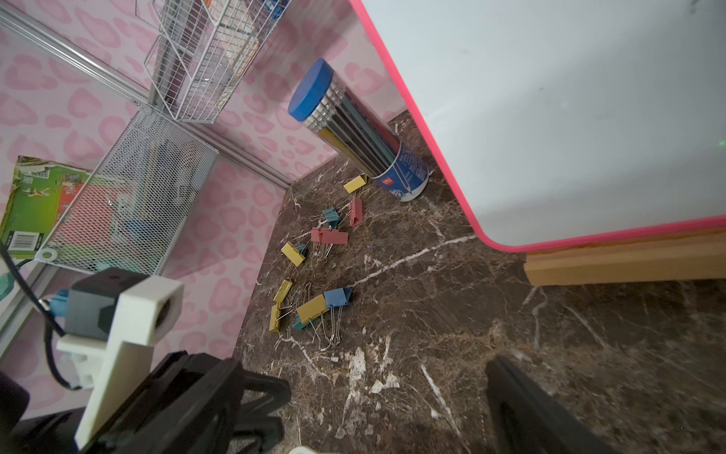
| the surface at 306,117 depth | 11.2 in. |
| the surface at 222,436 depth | 3.3 in. |
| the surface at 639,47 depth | 4.3 in. |
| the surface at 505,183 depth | 6.8 in. |
